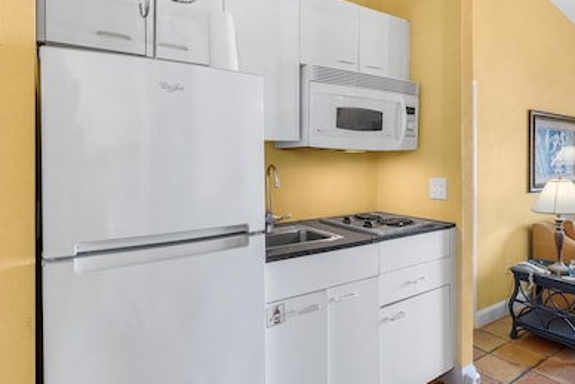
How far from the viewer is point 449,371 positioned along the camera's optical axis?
90.1 inches

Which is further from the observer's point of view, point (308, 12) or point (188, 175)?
point (308, 12)

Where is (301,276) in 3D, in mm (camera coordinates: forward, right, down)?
(1709, 72, 351)

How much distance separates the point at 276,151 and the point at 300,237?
0.51m

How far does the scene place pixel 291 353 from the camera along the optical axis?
5.59 ft

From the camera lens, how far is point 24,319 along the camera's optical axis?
1.17 meters

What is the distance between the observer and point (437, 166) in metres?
2.26

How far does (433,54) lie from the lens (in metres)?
2.23

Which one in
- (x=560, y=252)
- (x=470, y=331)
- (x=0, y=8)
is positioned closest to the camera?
(x=0, y=8)

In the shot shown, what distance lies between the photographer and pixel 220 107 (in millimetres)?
1352

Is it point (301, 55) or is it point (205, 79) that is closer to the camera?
point (205, 79)

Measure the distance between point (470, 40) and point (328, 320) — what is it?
5.74ft

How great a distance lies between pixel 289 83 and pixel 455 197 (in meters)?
1.15

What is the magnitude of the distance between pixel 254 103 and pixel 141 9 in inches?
25.1

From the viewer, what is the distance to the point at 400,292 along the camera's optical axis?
2025 millimetres

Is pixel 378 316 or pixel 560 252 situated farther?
pixel 560 252

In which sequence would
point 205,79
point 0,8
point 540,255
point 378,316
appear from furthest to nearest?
point 540,255 > point 378,316 > point 205,79 > point 0,8

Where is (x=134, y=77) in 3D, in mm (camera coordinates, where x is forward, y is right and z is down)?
(1202, -443, -342)

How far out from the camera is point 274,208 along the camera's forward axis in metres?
2.34

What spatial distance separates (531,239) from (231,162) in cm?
325

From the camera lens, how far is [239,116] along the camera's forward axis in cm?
140

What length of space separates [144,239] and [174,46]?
2.80 ft

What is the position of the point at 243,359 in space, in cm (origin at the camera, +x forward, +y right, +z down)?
(146, -14, 58)
